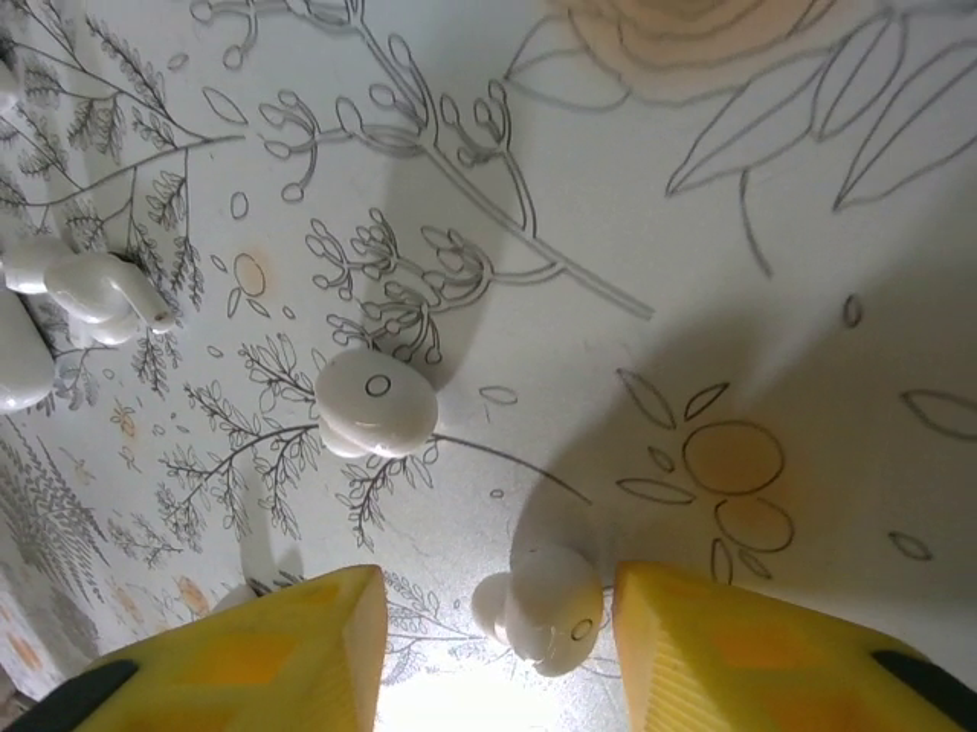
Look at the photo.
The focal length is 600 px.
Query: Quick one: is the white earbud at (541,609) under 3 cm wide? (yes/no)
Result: Yes
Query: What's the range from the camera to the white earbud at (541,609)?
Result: About 0.090 m
